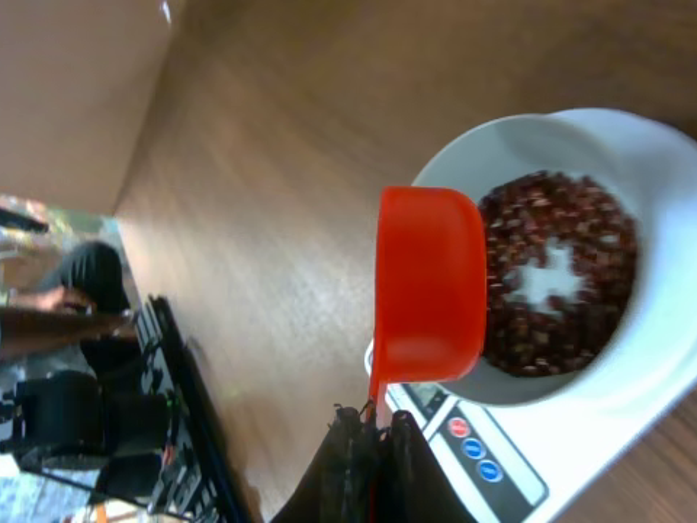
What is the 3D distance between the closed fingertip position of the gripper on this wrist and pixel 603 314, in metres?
0.14

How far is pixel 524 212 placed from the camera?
222mm

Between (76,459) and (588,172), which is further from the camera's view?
(76,459)

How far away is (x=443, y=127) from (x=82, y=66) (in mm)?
732

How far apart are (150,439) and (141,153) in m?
0.56

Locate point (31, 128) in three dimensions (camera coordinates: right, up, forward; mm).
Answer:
(-530, 223, 826)

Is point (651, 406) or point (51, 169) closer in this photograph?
point (651, 406)

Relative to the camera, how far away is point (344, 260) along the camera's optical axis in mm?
397

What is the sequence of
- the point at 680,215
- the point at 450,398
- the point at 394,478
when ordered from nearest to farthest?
the point at 394,478 < the point at 680,215 < the point at 450,398

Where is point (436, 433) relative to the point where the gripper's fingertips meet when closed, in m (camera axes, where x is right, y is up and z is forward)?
(0.046, -0.069, 0.187)

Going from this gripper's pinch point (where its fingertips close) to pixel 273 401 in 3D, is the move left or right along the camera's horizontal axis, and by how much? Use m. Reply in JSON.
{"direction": "left", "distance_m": 0.076}

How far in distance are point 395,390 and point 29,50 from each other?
2.654ft

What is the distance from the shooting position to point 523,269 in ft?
0.73

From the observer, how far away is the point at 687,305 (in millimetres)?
173

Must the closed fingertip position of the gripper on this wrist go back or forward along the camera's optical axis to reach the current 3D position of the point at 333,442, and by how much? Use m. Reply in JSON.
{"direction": "back", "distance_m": 0.018}

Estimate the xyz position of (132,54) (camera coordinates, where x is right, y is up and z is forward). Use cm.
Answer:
(-36.8, 35.6, 83.3)

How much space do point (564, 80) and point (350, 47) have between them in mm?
229

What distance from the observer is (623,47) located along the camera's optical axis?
0.24 metres

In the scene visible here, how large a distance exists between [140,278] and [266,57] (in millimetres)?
420

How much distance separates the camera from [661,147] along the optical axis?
18.8cm

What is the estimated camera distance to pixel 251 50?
59.7cm

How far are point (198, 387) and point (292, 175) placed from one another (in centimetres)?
27.8

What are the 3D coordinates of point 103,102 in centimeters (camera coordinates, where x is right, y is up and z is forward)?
(-42.7, 27.9, 85.5)

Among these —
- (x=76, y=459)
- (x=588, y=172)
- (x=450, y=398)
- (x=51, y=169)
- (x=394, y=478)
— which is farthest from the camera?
(x=51, y=169)

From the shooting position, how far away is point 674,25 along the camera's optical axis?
226 millimetres

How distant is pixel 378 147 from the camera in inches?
15.25
